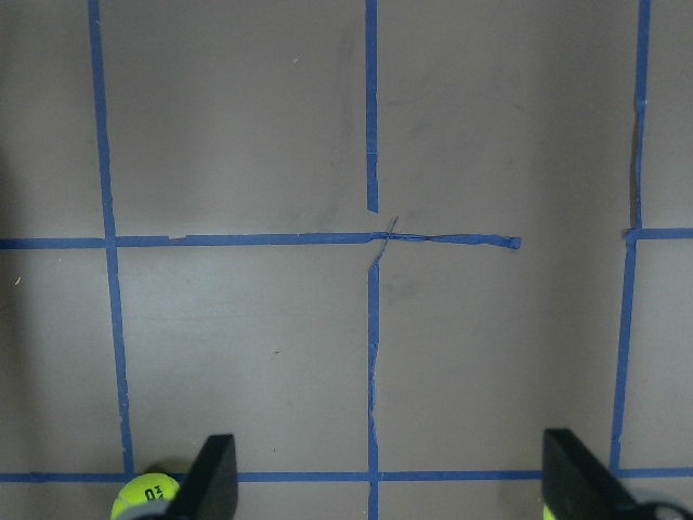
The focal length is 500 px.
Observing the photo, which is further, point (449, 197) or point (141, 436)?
point (141, 436)

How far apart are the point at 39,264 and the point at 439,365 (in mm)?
387

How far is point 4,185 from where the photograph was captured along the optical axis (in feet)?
1.509

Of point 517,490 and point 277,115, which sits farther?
point 517,490

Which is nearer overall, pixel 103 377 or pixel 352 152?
pixel 352 152

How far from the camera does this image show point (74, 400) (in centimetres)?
48.6

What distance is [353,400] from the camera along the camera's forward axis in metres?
0.483

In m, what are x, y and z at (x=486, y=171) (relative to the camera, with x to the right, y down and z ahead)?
(0.125, -0.081, 0.453)

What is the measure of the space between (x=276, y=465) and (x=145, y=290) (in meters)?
0.211

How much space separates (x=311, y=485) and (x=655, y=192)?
42.5 cm

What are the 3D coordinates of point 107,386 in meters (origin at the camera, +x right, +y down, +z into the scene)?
(-0.231, 0.120, 0.483)

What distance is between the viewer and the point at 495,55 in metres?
0.439

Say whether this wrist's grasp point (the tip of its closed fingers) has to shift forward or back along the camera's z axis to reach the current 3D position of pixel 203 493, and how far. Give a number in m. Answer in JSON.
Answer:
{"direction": "back", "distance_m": 0.046}

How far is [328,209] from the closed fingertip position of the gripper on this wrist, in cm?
31.8

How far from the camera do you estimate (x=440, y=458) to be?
0.490m

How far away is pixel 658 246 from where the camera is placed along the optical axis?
460mm

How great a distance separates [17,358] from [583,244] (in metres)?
0.544

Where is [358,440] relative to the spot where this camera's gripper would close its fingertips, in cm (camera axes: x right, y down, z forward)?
(-0.2, 11.5, 32.8)

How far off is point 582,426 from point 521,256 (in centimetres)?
17.8

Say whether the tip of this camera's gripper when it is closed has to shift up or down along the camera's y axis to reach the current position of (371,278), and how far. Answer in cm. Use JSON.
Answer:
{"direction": "up", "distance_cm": 4.2}

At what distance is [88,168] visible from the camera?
1.498 feet

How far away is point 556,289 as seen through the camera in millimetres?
466

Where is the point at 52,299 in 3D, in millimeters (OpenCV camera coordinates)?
(-279, 35, 473)

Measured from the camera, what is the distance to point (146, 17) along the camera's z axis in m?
0.439

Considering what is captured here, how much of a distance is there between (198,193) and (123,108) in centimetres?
9.9
